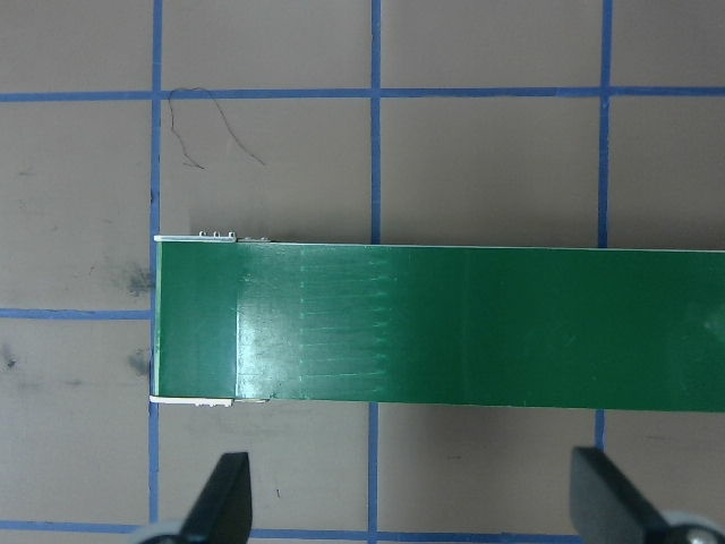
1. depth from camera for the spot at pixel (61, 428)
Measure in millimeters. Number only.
578
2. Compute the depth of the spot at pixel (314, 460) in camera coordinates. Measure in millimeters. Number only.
567
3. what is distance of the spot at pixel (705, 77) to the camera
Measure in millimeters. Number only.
553
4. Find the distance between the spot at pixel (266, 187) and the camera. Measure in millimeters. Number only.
570
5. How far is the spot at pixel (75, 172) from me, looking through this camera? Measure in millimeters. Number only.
578
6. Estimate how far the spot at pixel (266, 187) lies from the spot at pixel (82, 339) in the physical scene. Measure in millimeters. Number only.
264
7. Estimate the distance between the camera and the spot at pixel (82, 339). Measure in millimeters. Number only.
577
